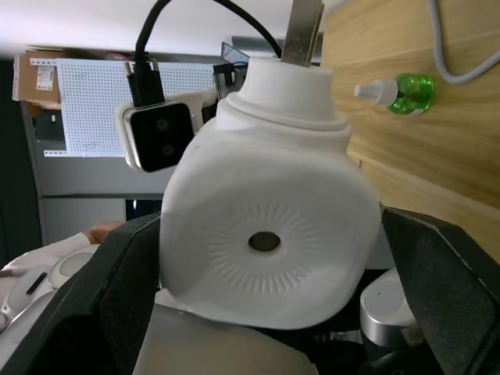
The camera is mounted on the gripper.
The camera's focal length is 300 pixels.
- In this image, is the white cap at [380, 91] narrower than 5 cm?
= Yes
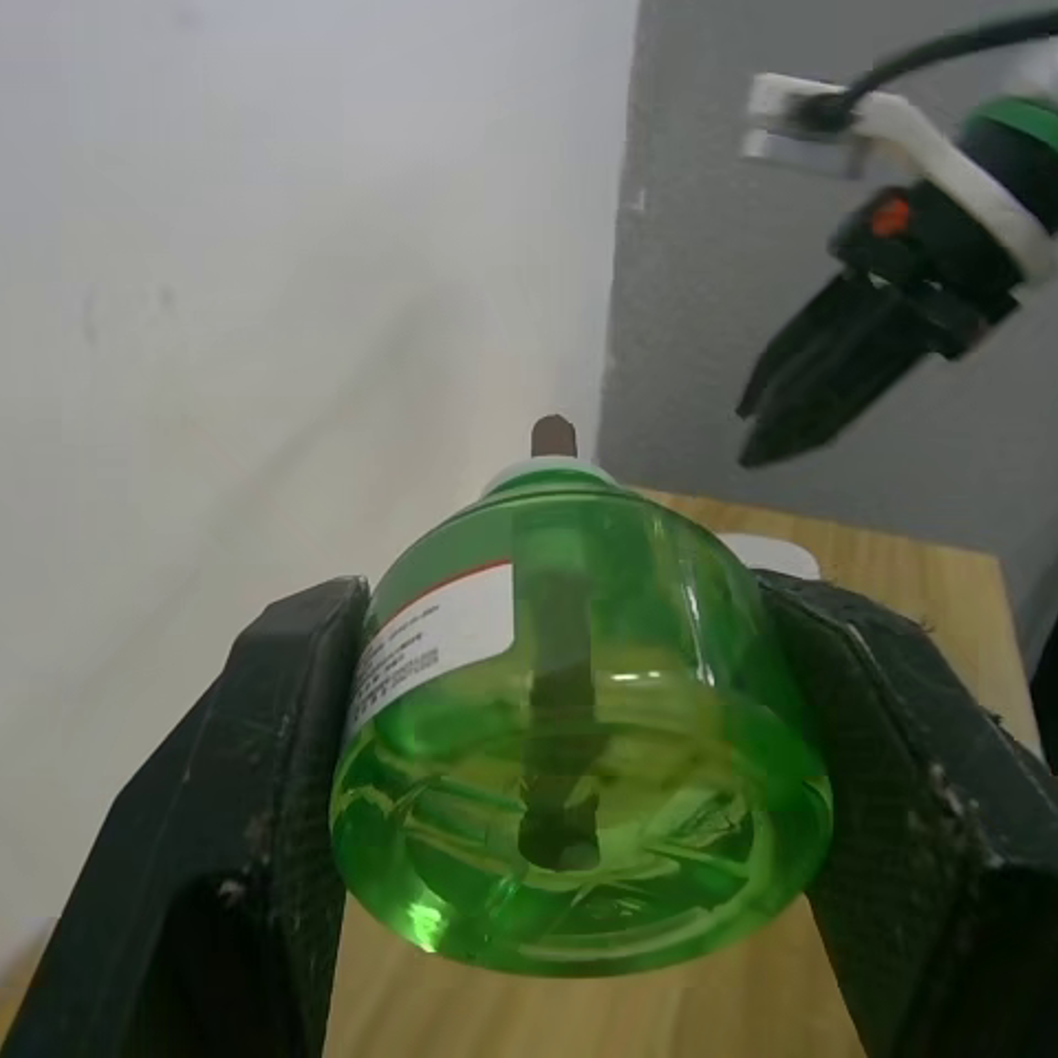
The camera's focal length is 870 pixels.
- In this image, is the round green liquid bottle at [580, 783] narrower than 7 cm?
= Yes
